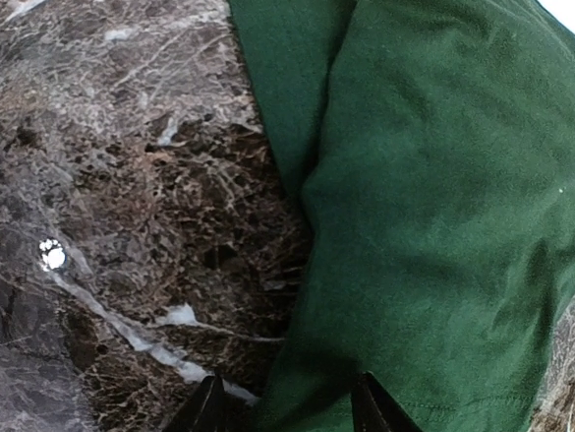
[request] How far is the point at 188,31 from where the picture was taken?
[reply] That's 9.9 centimeters.
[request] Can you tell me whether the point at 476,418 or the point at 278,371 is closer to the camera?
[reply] The point at 278,371, it seems.
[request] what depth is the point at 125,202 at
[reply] Close to 9.0 centimeters.
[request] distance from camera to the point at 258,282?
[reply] Its depth is about 10.3 centimeters.
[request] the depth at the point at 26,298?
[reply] Roughly 7.8 centimeters from the viewpoint.
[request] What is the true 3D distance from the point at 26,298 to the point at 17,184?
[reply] Just about 3.5 centimeters.
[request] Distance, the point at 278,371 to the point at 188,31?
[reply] Looks like 11.5 centimeters.
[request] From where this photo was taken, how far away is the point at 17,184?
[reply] 7.8 centimeters or so.
